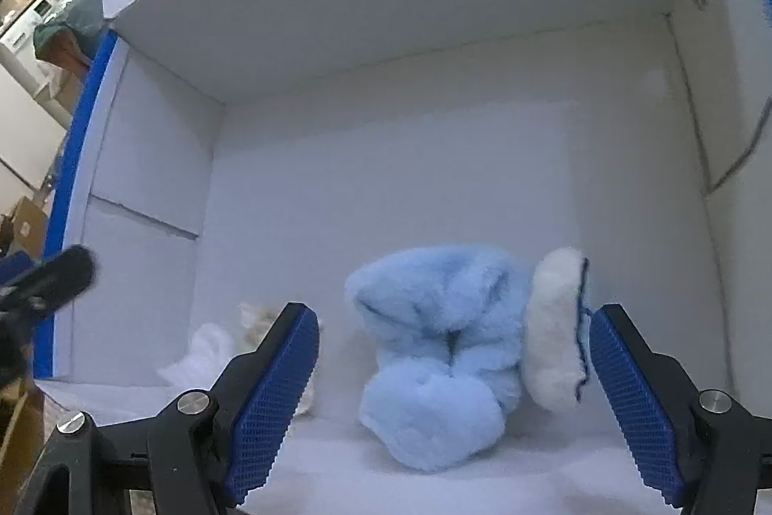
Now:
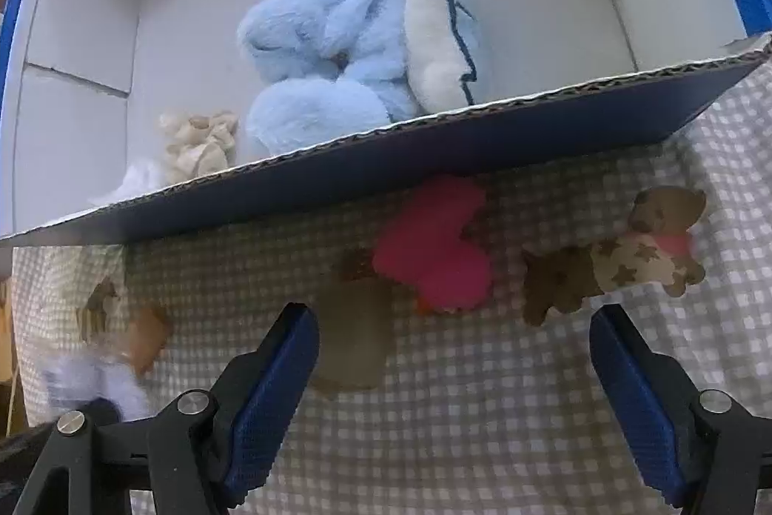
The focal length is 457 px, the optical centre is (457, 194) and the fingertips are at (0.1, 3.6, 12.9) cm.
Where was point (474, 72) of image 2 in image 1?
[587, 377]
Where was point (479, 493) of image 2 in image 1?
out of view
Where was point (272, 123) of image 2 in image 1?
[391, 425]
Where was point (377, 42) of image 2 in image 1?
[496, 333]
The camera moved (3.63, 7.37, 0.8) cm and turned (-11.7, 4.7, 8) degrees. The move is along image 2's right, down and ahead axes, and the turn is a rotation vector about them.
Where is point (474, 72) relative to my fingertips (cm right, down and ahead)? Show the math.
Match in image 1: (587, 377)
Lens distortion: too large to triangulate
Depth ~ 16.2 cm
Right of the camera = (x - centre x) * depth / focal length = (474 - 457) * 16.2 / 457 = 0.6 cm
Down from the camera = (y - centre y) * depth / focal length = (72 - 194) * 16.2 / 457 = -4.3 cm
From the fingertips = (right, down, depth) - fingertips = (0.6, -4.3, 16.2) - (0.1, 3.6, 12.9) = (0.5, -7.9, 3.3) cm
Between the fingers? no
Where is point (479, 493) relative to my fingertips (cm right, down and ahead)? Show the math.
Match in image 1: out of view, so can't triangulate
Depth ~ 12.2 cm
Right of the camera ~ 0.7 cm
Down from the camera ~ 9.5 cm
From the fingertips = (right, down, depth) - fingertips = (0.7, 9.5, 12.2) - (0.1, 3.6, 12.9) = (0.6, 5.9, -0.7) cm
Between the fingers? no
